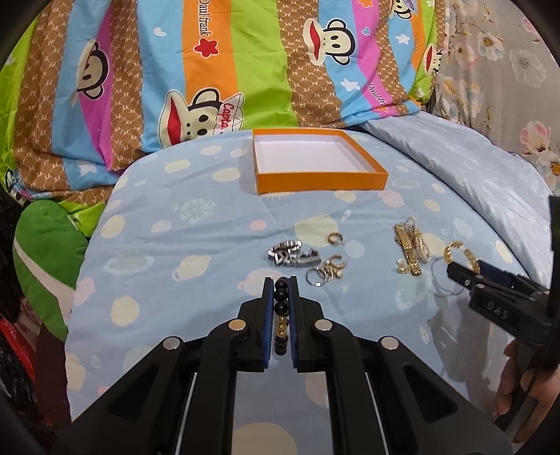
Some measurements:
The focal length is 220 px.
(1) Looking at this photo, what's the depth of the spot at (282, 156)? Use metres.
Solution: 0.392
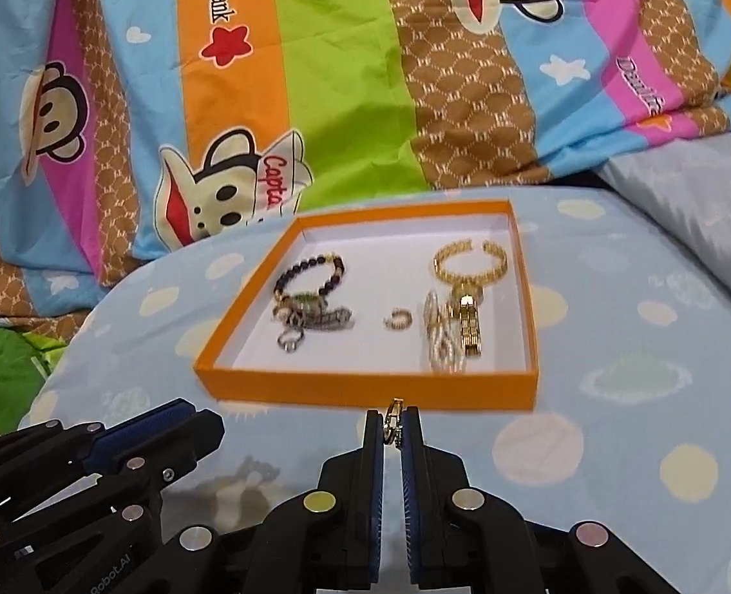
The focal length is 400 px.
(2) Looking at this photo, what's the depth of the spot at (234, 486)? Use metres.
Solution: 0.194
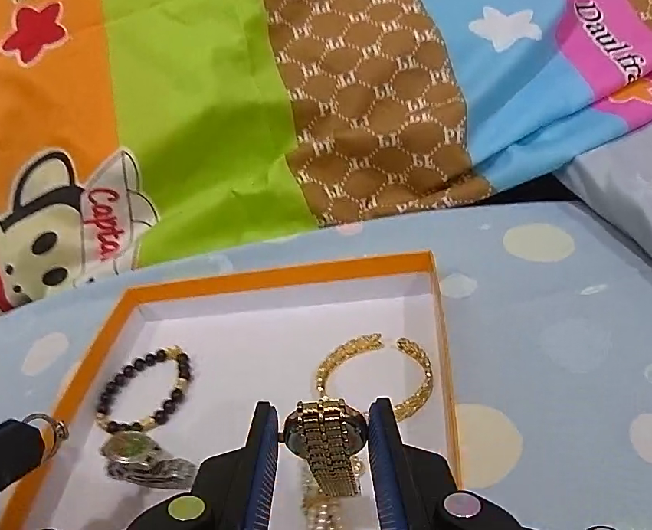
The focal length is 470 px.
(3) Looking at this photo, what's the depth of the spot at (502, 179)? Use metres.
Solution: 0.345
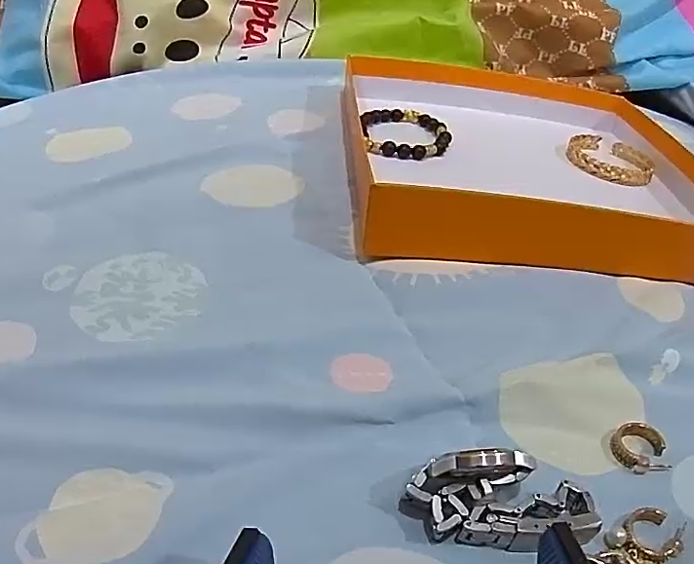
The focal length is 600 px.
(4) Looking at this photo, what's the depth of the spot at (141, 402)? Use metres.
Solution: 0.169
